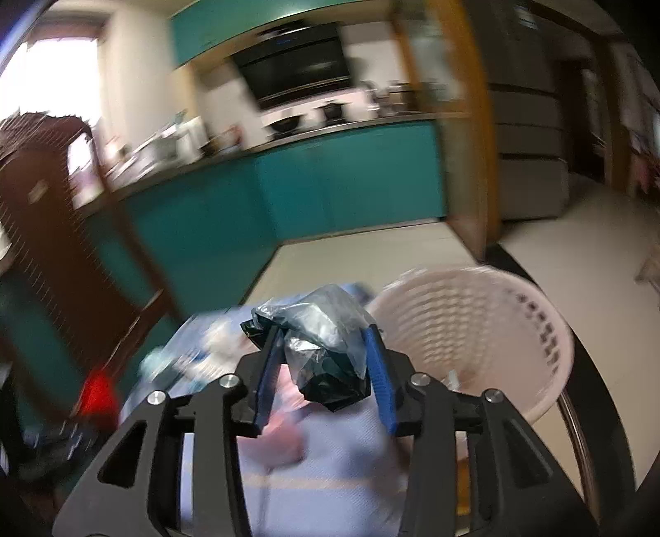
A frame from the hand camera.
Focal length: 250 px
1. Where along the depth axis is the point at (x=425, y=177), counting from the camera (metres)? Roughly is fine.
Roughly 1.58 m.
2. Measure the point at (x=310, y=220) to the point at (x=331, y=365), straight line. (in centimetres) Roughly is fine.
Estimated: 179 cm.
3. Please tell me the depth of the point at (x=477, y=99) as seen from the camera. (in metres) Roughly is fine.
0.82 m from the camera.
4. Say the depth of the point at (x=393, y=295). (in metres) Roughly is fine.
Maybe 0.36 m.
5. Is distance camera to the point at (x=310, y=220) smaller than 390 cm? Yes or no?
Yes.
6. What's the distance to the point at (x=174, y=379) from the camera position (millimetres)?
Roughly 359 mm from the viewpoint.
